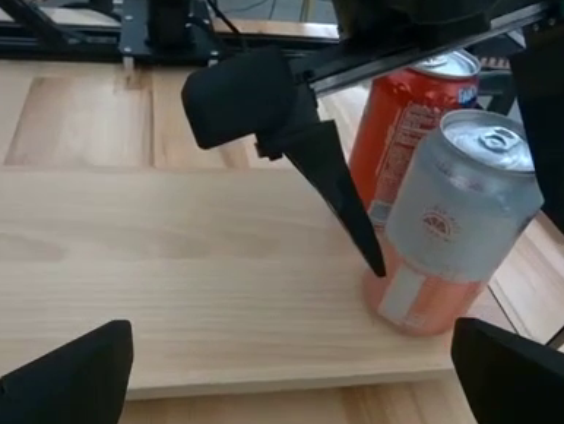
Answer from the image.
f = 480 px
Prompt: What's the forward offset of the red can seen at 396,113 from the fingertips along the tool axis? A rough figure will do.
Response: 0.21 metres

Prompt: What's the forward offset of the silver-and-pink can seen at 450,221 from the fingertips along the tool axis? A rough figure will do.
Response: 0.13 metres

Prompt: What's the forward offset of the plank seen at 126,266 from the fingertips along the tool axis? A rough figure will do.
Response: 0.19 metres

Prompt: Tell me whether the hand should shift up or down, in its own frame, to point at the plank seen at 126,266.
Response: down

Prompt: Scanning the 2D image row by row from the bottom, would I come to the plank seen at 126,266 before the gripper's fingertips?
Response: no

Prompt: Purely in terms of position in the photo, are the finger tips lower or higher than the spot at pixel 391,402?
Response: higher

